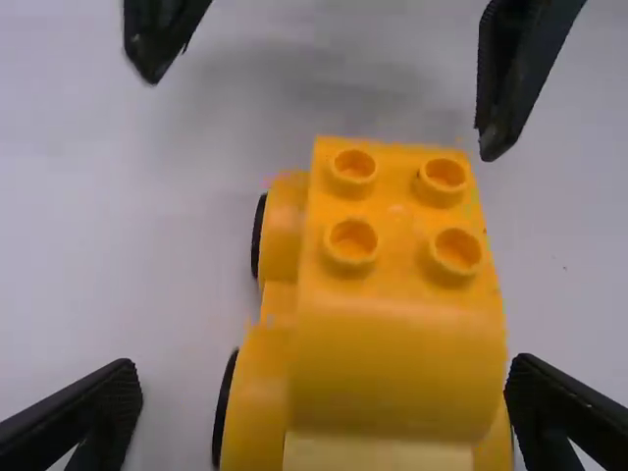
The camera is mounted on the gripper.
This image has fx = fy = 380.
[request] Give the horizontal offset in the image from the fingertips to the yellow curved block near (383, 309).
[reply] 0.4 in right.
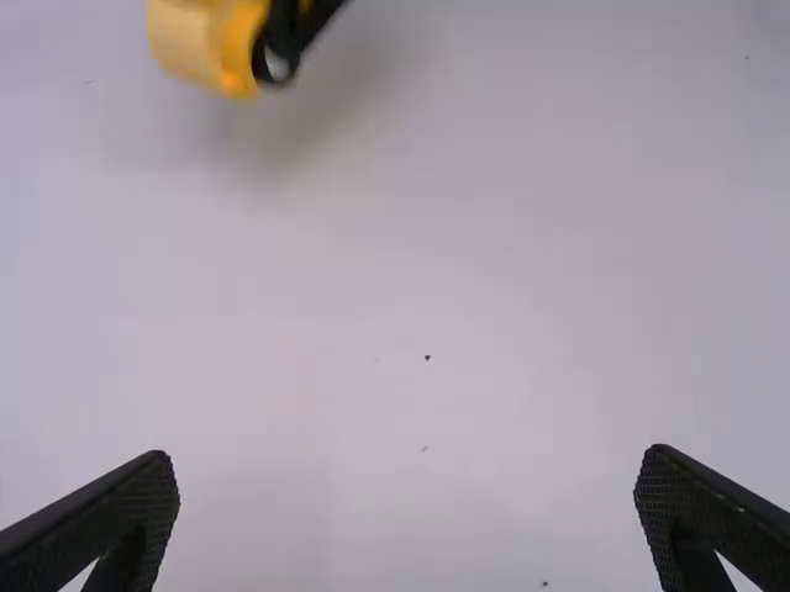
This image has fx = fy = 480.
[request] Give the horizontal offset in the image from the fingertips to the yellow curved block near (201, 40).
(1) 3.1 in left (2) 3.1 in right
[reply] (1) 3.1 in left
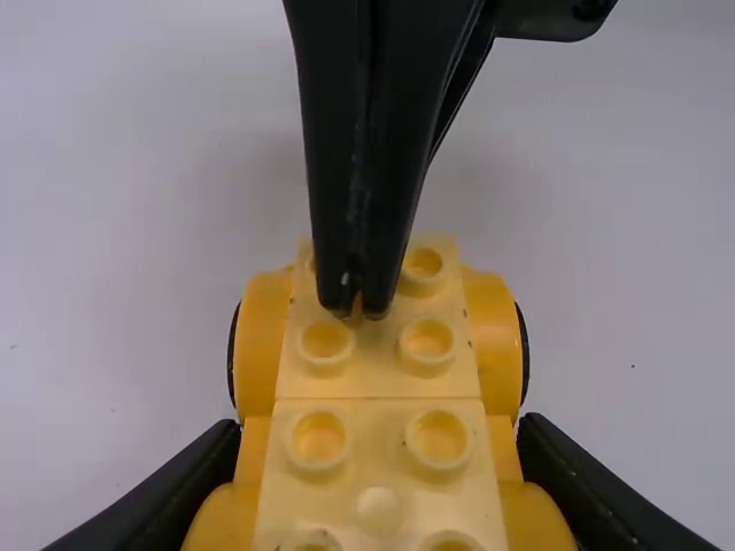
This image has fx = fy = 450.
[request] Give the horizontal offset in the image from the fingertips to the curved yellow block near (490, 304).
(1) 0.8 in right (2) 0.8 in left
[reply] (1) 0.8 in right
